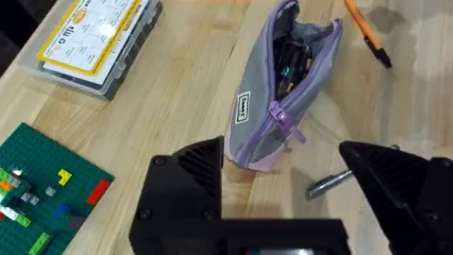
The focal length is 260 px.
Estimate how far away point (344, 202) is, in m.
0.33
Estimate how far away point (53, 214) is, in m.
0.32
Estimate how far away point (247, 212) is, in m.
0.33
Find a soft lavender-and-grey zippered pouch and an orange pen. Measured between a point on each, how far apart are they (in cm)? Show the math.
Soft lavender-and-grey zippered pouch: at (266, 117), depth ≈ 27.7 cm
Orange pen: at (371, 41), depth ≈ 41.2 cm
Gap across the image ≈ 23.0 cm
Depth gap = 41.2 - 27.7 = 13.5 cm
Straight-line distance = √(gap across the image² + depth gap²) = √(23.0² + 13.5²) = 26.7 cm
